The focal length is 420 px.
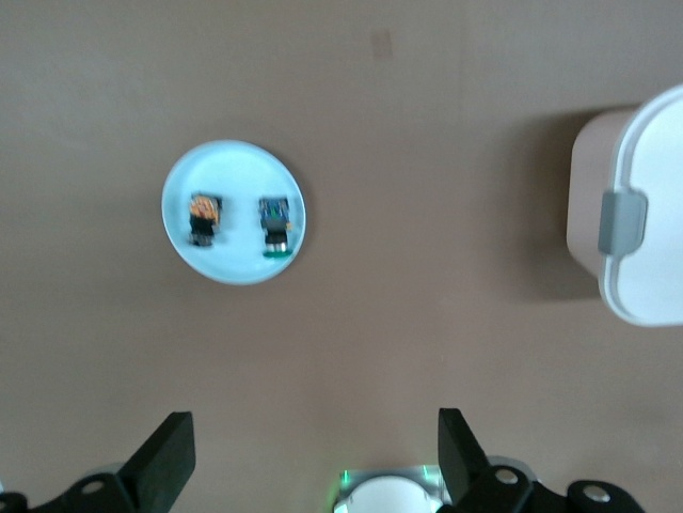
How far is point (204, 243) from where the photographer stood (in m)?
0.538

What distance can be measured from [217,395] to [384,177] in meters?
0.419

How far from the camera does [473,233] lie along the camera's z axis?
0.553 meters

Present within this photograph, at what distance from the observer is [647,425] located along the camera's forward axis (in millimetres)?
656

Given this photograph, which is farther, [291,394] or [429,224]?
[291,394]

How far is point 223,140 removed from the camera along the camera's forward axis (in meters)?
0.517

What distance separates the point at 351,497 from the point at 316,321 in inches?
12.74

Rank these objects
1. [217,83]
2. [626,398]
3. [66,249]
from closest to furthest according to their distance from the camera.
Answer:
[217,83], [66,249], [626,398]

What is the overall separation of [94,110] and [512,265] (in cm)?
57.6

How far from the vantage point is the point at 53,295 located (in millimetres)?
588

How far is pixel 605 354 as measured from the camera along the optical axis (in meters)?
0.614

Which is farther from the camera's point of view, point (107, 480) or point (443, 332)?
point (443, 332)

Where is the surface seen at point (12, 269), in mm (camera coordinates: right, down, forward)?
(-467, 12, 575)

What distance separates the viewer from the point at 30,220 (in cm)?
55.2

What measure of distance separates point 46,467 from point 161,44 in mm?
700

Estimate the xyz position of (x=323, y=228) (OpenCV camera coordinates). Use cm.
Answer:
(-2.8, -4.4, 55.3)

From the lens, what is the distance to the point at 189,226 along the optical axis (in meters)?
0.551

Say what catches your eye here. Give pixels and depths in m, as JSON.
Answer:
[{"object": "orange switch", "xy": [204, 217], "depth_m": 0.522}]
